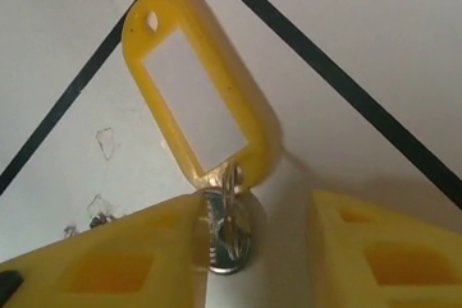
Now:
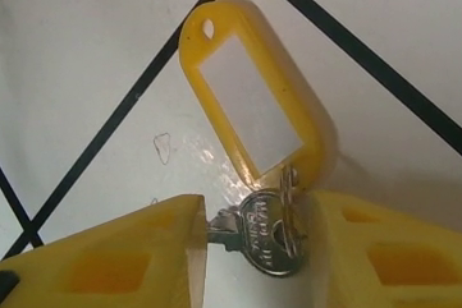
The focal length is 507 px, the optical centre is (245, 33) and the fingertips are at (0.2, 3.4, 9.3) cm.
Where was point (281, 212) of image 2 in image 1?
[225, 210]
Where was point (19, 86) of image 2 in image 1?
out of view
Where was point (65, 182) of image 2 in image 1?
[4, 177]
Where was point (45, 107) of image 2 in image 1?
out of view
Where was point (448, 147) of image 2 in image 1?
[390, 145]
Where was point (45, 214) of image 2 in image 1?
out of view
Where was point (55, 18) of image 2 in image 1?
out of view
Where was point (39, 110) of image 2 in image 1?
out of view
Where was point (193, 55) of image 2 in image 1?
[137, 48]
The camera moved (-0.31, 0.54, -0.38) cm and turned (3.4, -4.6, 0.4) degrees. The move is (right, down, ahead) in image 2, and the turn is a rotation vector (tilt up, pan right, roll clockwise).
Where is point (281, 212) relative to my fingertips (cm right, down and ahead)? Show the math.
Same point in image 1: (225, 210)
Lens distortion: small
Without the rotation = (225, 210) rotated by (-3.4, 4.6, -0.4) degrees = (267, 245)
Disparity in y = 245 - 212 = 33 px
Pixels from centre = 245 - 33 = 212 px
Depth = (focal length · move down - pixels from centre · move ahead) / disparity = (507 · 0.54 - 212 · (-0.38)) / 33 = (273.78 - (-80.56)) / 33 = 354.34 / 33 = 10.7 cm
Right of the camera = (x - centre x) · depth / focal length = (281 - 245) · 10.7 / 507 = 0.8 cm
Down from the camera = (y - centre y) · depth / focal length = (212 - 33) · 10.7 / 507 = 3.8 cm
Offset = (right, down, depth) - fingertips = (0.8, 3.8, 10.7) - (0.2, 3.4, 9.3) = (0.6, 0.4, 1.4) cm
Between the fingers? maybe
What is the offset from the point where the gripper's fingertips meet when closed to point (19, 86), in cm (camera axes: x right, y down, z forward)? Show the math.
Same point in image 1: out of view, so can't triangulate
Depth ≈ 15.4 cm
Right of the camera = (x - centre x) · depth / focal length = (19 - 245) · 15.4 / 507 = -6.9 cm
Down from the camera = (y - centre y) · depth / focal length = (86 - 33) · 15.4 / 507 = 1.6 cm
Offset = (right, down, depth) - fingertips = (-6.9, 1.6, 15.4) - (0.2, 3.4, 9.3) = (-7.1, -1.8, 6.1) cm
Between the fingers? no
